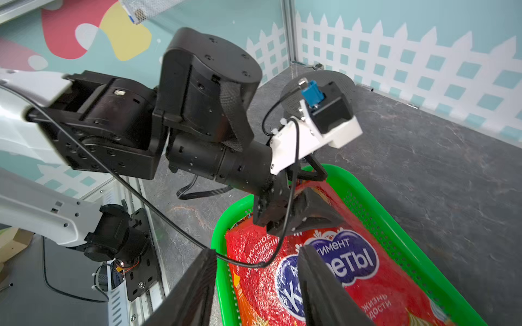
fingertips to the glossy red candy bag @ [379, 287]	18.0 cm
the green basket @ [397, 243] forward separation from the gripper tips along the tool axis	11.2 cm
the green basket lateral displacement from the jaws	18.9 cm to the right
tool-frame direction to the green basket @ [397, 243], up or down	down
